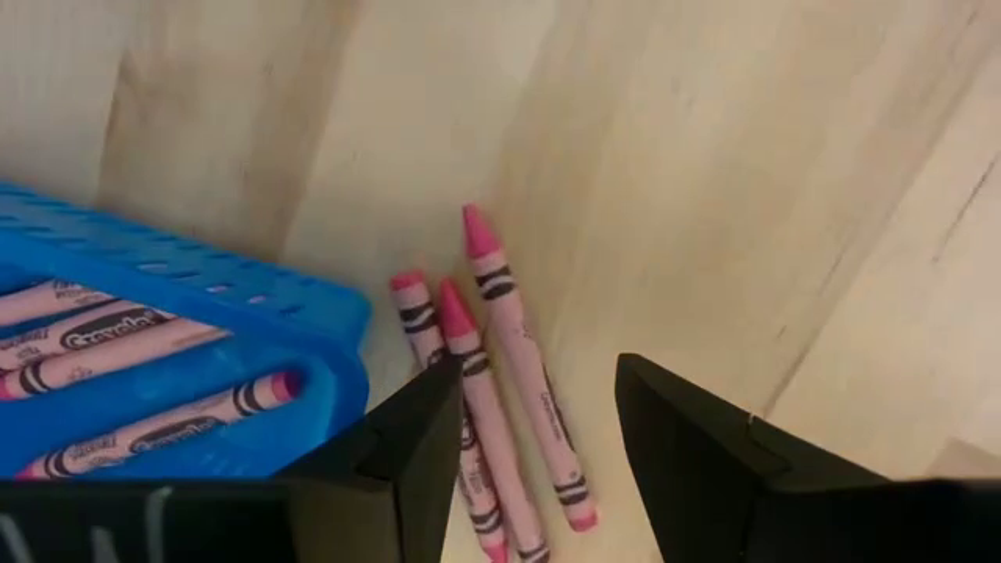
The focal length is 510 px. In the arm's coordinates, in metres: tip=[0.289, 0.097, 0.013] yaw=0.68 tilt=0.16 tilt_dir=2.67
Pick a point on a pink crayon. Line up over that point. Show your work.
Pink crayon: at (495, 280)
Going straight down, the gripper lands at: (544, 338)
Error right in the picture ≈ -0.012 m
Error up in the picture ≈ 0.015 m
Picture right, in the arm's axes = (cos(yaw), sin(yaw)) = (cos(0.68), sin(0.68)) = (0.778, 0.629)
Picture up, in the arm's axes = (-sin(yaw), cos(yaw)) = (-0.629, 0.778)
Move = error right × picture right + error up × picture up = -0.012 × (0.778, 0.629) + 0.015 × (-0.629, 0.778) = (-0.019, 0.004) m
Target = tip + move = (0.289, 0.097) + (-0.019, 0.004) = (0.270, 0.101) m
Length of the move = √((-0.019)² + 0.004²) = 0.019 m
Lined up to begin with (within 0.02 m)? 0.019 < 0.02, so yes
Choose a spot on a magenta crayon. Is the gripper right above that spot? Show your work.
Magenta crayon: at (488, 415)
Going straight down, the gripper lands at: (544, 338)
Error right in the picture ≈ -0.014 m
Error up in the picture ≈ -0.019 m
Picture right, in the arm's axes = (cos(yaw), sin(yaw)) = (cos(0.68), sin(0.68)) = (0.778, 0.629)
Picture up, in the arm's axes = (-sin(yaw), cos(yaw)) = (-0.629, 0.778)
Move = error right × picture right + error up × picture up = -0.014 × (0.778, 0.629) + (-0.019) × (-0.629, 0.778) = (0.001, -0.024) m
Target = tip + move = (0.289, 0.097) + (0.001, -0.024) = (0.290, 0.073) m
Length of the move = √(0.001² + (-0.024)²) = 0.024 m
Lined up (within 0.02 m)? 0.024 ≥ 0.02, so no
